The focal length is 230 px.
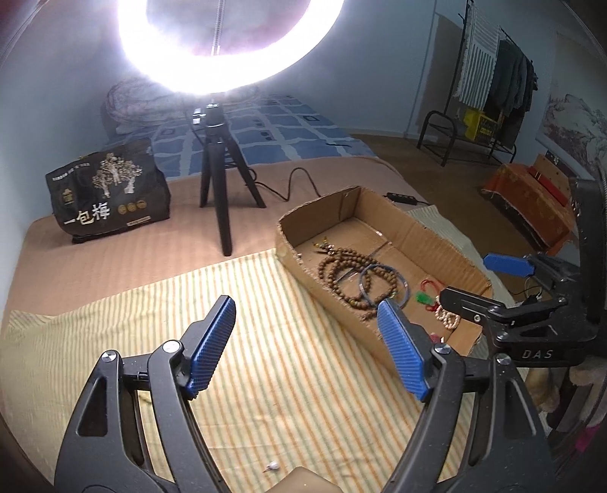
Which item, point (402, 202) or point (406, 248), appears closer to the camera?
point (406, 248)

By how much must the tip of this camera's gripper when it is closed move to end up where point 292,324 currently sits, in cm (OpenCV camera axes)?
(-1.3, 6.1, 12.0)

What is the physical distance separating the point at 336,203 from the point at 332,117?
1.536 m

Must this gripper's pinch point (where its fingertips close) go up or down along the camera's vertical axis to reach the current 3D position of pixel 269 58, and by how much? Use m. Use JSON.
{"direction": "up", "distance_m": 0.227}

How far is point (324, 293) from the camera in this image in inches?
9.14

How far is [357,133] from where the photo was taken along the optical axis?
176.3cm

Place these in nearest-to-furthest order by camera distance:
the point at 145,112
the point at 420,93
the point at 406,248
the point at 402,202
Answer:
the point at 406,248, the point at 402,202, the point at 145,112, the point at 420,93

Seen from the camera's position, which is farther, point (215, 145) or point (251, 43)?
point (215, 145)

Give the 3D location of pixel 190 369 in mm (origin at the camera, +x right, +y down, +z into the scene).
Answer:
(-39, 44, 64)

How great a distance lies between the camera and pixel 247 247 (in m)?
0.336

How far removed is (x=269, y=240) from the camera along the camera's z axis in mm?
351

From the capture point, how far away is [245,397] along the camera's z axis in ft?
0.610

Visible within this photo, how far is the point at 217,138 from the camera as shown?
0.265 metres

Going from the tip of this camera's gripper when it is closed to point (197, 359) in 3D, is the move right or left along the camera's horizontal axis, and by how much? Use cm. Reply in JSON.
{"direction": "left", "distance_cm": 3.7}

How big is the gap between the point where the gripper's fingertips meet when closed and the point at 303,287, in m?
0.160

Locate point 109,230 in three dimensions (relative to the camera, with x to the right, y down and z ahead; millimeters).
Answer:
(-342, -15, 307)

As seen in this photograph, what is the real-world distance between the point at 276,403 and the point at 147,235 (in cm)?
32.0

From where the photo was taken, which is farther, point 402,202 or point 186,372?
point 402,202

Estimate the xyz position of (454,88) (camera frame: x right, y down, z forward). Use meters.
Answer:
(1.178, -1.182, 1.256)

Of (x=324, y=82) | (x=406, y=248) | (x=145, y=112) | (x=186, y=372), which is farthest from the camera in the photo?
(x=324, y=82)

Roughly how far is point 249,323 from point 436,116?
2.300m

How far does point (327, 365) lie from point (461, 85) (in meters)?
2.009

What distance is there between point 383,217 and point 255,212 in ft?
0.697

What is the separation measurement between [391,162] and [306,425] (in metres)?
1.560

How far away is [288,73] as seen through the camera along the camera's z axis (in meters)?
1.261

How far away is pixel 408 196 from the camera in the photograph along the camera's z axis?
0.463 m

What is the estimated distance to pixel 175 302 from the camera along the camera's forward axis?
0.250 m
